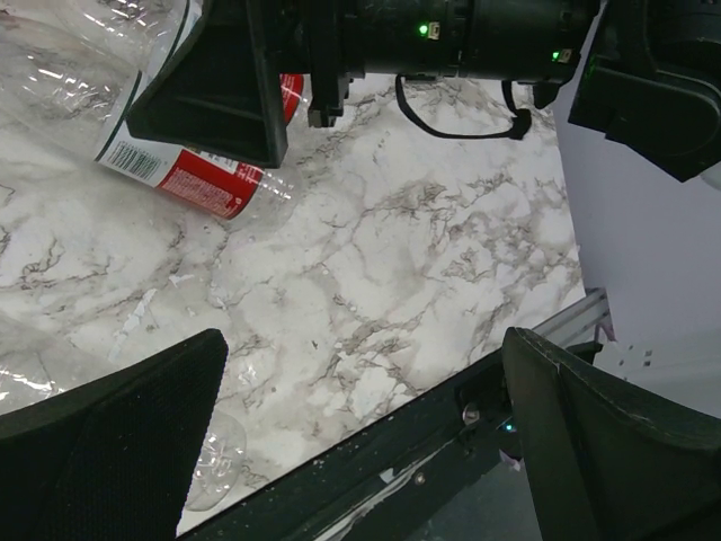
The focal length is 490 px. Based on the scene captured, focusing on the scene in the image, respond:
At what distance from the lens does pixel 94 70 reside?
33.7cm

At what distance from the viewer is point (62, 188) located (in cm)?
31.9

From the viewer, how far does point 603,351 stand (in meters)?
0.510

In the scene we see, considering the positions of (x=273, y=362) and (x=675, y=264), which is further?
(x=675, y=264)

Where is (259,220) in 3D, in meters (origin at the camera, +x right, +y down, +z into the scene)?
(-0.082, -0.041, 0.408)

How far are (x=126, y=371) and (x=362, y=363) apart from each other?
36.5 centimetres

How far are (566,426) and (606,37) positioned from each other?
15.9 cm

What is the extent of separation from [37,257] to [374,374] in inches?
11.44

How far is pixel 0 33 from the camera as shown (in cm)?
30.6

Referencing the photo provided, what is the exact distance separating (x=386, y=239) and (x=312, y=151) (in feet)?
0.380

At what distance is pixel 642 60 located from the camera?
0.591 ft

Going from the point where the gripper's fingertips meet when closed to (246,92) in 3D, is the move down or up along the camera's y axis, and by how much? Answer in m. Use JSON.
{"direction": "up", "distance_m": 0.097}

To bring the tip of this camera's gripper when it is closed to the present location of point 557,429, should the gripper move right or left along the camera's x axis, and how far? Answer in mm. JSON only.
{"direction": "right", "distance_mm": 42}

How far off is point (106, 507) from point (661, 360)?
46.1 centimetres

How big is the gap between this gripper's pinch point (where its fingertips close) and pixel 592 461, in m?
0.077

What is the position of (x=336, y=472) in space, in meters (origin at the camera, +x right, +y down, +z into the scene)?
(-0.021, 0.181, 0.435)

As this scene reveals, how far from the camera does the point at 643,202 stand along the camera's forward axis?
71.8 centimetres

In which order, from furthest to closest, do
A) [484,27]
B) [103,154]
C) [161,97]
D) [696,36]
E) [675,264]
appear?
[675,264] > [103,154] > [161,97] > [484,27] > [696,36]

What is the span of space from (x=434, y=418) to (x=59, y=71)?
0.443m

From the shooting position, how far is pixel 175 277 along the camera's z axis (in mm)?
360

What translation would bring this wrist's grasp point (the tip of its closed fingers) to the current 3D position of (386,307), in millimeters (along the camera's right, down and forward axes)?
(27, 17, 342)

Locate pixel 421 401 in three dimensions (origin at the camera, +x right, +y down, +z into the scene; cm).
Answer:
(6.6, 13.9, 51.1)

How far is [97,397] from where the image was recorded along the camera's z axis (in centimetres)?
9.3

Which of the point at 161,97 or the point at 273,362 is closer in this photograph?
the point at 161,97

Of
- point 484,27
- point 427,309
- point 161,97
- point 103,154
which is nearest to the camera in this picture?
point 484,27

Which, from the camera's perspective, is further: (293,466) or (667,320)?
(667,320)

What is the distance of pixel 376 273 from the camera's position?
0.486 metres
